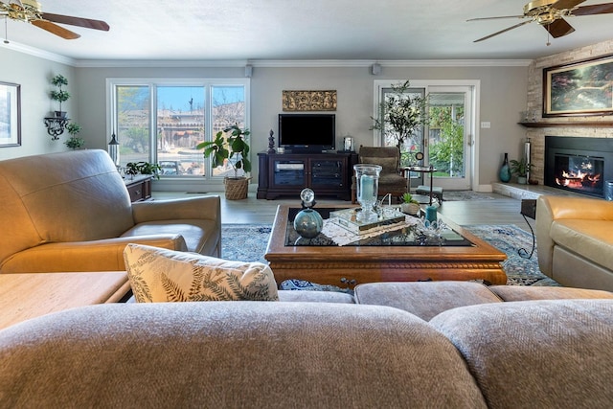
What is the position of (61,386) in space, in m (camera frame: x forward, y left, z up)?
(0.57, 0.33, -0.25)

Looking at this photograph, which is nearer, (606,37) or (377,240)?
(377,240)

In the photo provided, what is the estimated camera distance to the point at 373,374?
0.60m

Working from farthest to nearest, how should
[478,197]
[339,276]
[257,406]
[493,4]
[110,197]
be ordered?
[478,197], [493,4], [110,197], [339,276], [257,406]

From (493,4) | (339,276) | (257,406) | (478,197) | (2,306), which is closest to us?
(257,406)

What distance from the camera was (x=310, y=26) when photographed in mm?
5000

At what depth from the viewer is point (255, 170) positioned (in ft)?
25.3

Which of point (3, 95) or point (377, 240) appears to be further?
point (3, 95)

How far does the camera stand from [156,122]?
306 inches

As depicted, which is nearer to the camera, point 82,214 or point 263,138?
point 82,214

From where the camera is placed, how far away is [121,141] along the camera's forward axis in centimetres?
784

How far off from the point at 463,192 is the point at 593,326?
731 centimetres

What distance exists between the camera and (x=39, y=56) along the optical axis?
6.58 metres

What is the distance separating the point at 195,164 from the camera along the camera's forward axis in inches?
310

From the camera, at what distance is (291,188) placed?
7.09m

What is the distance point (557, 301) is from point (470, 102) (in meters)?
7.58

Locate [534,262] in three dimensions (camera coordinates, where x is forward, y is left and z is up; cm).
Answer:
(347, -189, -48)

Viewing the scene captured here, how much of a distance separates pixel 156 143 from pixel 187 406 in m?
7.82

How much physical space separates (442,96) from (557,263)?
5406 millimetres

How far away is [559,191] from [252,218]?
4.92 metres

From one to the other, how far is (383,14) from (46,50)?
5.30 meters

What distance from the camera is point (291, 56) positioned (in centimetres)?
701

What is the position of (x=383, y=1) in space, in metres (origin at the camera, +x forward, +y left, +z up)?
(4.08, -0.75, 1.97)
